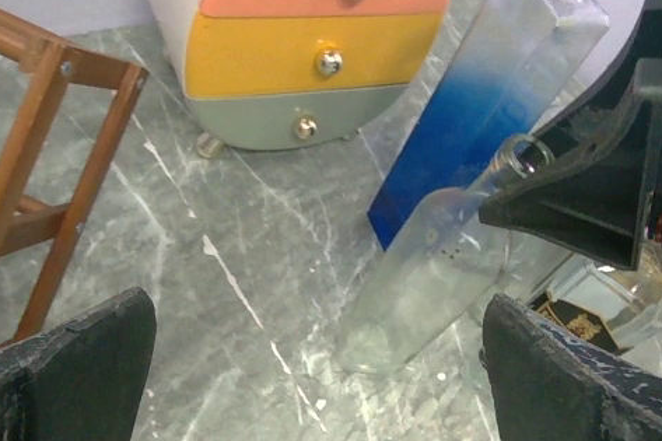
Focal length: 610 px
- the bottle near [538, 28] side relative to gripper (left/right): Right.
- the bottle near [538, 28] forward offset from the fingertips along the gripper's pointing direction: 25.6 cm.
